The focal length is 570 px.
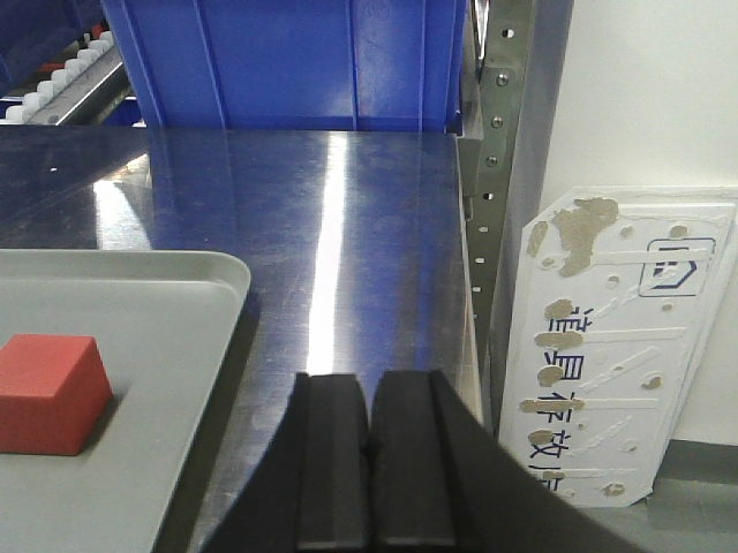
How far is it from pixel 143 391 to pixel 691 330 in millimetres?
888

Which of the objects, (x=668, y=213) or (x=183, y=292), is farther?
(x=668, y=213)

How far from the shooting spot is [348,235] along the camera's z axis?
0.401 m

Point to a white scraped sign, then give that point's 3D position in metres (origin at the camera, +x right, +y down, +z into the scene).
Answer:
[611, 346], at (0.390, 0.142, 0.925)

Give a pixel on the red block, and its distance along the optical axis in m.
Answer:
[46, 393], 0.222 m

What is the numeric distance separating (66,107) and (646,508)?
1198 millimetres

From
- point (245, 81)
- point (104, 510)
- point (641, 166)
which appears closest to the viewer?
point (104, 510)

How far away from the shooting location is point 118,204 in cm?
44.7

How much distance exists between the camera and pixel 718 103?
0.748 m

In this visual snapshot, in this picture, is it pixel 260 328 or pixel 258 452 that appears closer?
pixel 258 452

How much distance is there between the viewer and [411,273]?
359mm

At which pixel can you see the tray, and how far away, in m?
(138, 298), 0.331 m

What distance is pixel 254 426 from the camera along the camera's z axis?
0.849 feet

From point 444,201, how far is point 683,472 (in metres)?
1.011

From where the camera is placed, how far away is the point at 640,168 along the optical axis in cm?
79.8

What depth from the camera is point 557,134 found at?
787mm

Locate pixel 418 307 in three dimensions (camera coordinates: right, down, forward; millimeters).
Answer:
(28, 29, 331)

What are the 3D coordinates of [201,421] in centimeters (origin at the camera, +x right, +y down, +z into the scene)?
(-7.1, 6.9, 24.2)

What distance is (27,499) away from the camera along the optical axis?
8.81 inches

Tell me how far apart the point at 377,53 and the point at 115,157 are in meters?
0.260
